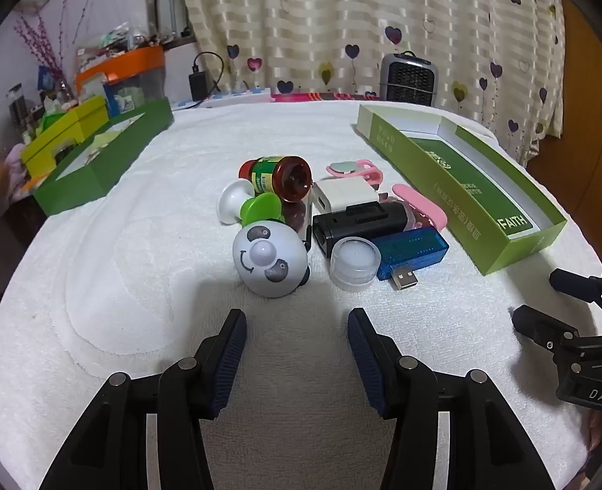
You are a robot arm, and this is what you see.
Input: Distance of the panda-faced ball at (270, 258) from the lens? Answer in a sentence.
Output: In camera coordinates, the panda-faced ball at (270, 258) has a depth of 0.127 m.
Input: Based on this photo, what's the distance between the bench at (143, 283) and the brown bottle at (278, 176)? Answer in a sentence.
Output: Taking depth into account, the bench at (143, 283) and the brown bottle at (278, 176) are 0.111 m apart.
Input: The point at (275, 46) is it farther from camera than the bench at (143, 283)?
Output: yes
